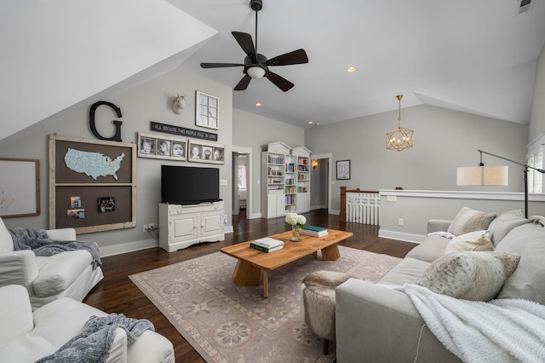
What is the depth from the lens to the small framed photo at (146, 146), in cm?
355.5
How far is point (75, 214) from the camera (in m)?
2.96
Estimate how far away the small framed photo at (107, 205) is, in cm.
319.9
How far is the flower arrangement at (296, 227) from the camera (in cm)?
257.8
